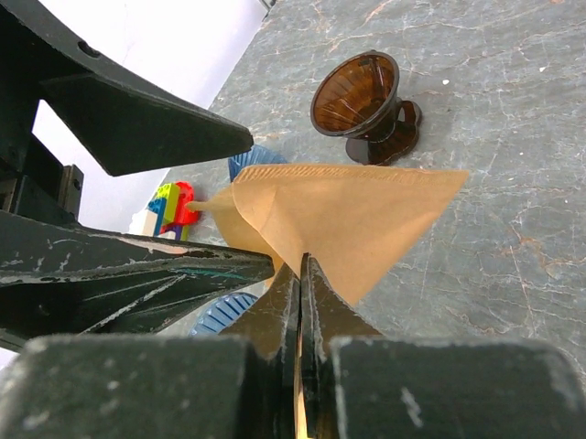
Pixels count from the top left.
Can you tell if the spot at column 185, row 71 is more than 40 centimeters away from the camera? Reply YES or NO.

YES

need distance the spot at column 213, row 305 to the spot at column 185, row 71
I need it in centimeters. Leave out the unit.

63.6

Tell me the distance from the viewpoint to the spot at column 213, row 305. I need it in centimeters. Leave out the unit.

29.6

Depth of the spot at column 211, row 155 from the viewer, in centimeters? Leave out the unit.

20.3

How far off is the spot at column 54, row 319 from whoever took this picture, in centimeters? Leave out the unit.

13.5

What's the camera depth reading for the spot at column 511, row 21, in centimeters? Leave out the unit.

42.7

how far away is the spot at column 515, row 408 from the camera in this shot
I need it in centimeters. Leave out the unit.

3.0

